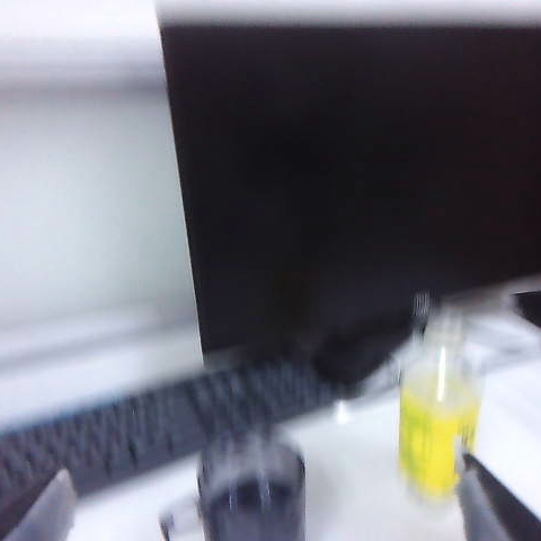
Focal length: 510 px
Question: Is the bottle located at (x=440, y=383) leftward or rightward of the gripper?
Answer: right

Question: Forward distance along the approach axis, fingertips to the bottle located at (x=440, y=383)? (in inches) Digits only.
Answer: 10.1

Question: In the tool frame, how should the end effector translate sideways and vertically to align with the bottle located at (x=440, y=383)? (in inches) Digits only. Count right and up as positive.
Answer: [4.4, -8.0]

